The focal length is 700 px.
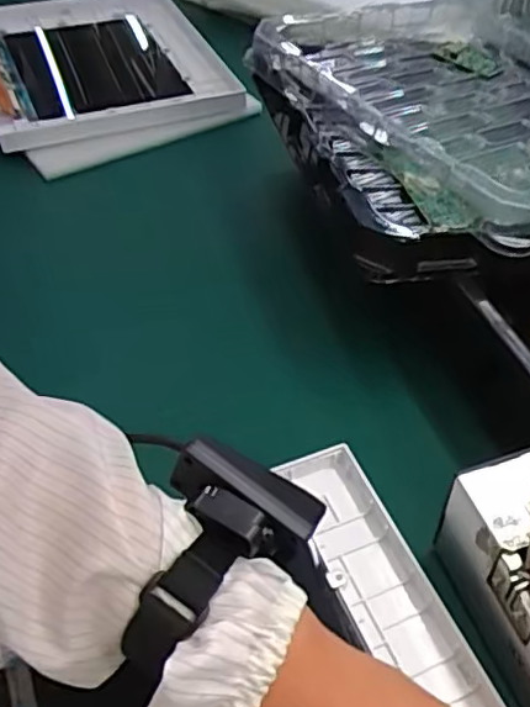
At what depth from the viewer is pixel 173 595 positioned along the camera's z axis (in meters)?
0.281

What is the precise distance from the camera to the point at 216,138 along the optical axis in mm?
859

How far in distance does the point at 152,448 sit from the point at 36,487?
71 millimetres

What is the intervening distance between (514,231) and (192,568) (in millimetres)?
313

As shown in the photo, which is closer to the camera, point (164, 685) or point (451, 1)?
point (164, 685)

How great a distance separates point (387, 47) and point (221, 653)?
2.038 feet

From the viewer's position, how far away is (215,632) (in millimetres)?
266

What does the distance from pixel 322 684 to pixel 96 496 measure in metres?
0.118

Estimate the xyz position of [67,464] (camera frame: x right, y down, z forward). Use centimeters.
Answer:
(-7.9, 4.5, 29.0)

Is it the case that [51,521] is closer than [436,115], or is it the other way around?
[51,521]

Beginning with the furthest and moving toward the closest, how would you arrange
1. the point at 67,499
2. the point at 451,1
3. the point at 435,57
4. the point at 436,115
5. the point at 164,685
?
the point at 451,1 > the point at 435,57 > the point at 436,115 > the point at 67,499 > the point at 164,685

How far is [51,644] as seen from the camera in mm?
276

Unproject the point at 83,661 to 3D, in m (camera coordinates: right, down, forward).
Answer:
(-0.073, 0.125, 0.285)

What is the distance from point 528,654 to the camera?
0.326 metres

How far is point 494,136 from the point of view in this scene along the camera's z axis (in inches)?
22.47

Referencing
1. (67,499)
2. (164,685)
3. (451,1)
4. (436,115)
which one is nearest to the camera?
(164,685)

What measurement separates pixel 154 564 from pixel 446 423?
1.480ft

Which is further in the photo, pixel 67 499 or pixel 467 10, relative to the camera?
pixel 467 10

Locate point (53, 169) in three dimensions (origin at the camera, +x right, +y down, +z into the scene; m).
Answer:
(-0.227, -0.197, 0.800)

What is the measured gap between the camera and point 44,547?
0.921ft

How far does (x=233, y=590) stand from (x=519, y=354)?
0.783 feet

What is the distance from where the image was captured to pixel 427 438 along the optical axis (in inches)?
27.32

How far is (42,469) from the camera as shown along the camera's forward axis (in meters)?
0.287
